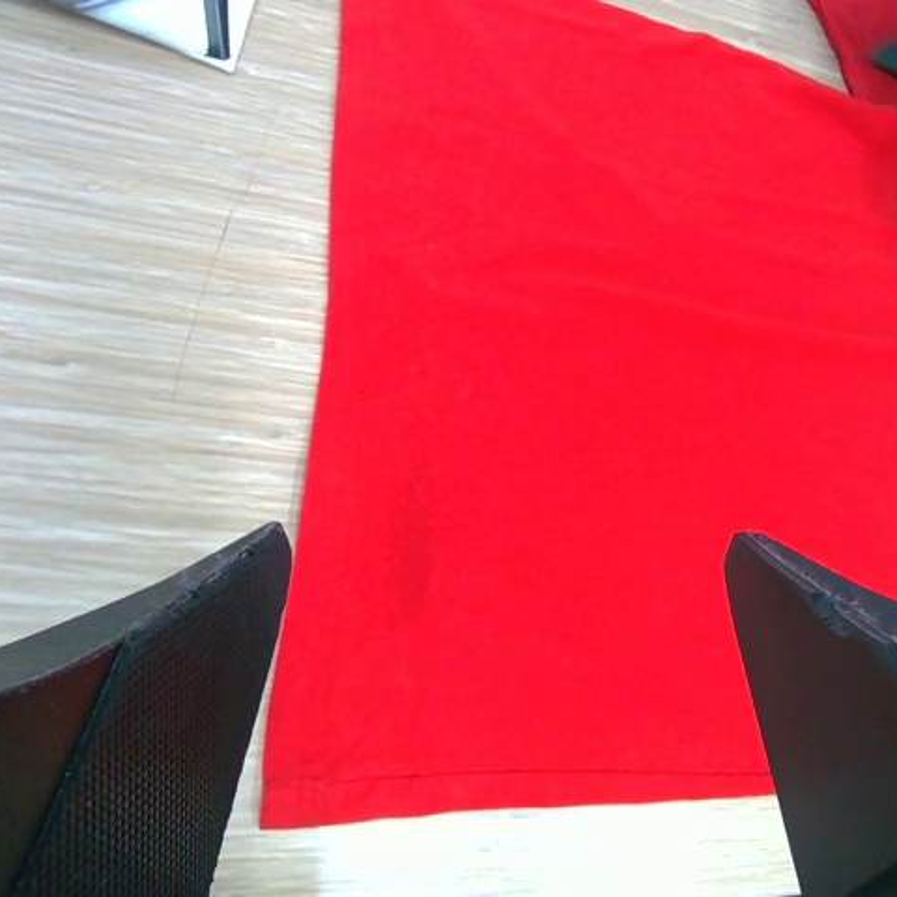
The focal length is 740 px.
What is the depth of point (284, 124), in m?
0.389
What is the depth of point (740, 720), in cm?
40.0
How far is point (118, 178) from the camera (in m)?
0.359
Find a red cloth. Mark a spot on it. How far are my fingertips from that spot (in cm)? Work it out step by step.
Where the fingertips would meet: at (514, 542), depth: about 14.9 cm
Red cloth: at (671, 294), depth: about 43.7 cm
Forward = object depth - fingertip depth = 43.7 - 14.9 = 28.8 cm
Right of the fingertips: about 8.7 cm
Down from the fingertips: about -11.2 cm
Straight-line distance = sqrt(forward^2 + right^2 + down^2) = sqrt(28.8^2 + 8.7^2 + (-11.2)^2) = 32.1 cm
